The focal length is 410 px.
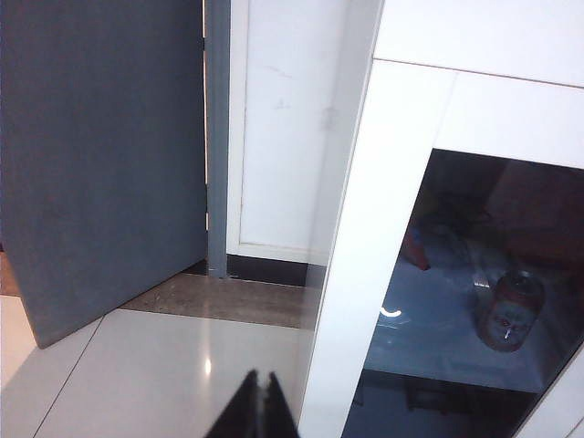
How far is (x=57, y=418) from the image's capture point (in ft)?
3.398

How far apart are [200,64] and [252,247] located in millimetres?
621

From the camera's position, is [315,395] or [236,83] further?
[236,83]

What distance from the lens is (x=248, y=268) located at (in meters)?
1.518

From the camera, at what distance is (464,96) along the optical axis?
0.382 metres

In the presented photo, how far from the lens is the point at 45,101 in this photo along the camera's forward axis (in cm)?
90.8

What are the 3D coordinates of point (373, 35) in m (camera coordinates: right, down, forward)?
(0.066, -0.165, 0.370)

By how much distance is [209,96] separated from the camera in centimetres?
117.3

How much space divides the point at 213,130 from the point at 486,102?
96.2 centimetres

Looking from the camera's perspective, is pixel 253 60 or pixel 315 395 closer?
pixel 315 395

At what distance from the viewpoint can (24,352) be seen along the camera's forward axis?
1.185 metres

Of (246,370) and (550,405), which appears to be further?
(246,370)

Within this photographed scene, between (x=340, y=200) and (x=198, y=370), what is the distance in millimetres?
931

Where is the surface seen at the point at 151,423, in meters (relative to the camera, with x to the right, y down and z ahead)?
(-0.371, 0.508, 1.039)

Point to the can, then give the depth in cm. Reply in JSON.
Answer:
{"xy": [510, 313], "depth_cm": 63.7}

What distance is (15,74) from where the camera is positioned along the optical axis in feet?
2.754

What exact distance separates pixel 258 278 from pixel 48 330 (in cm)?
67.1

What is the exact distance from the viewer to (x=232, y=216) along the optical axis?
140.0 cm
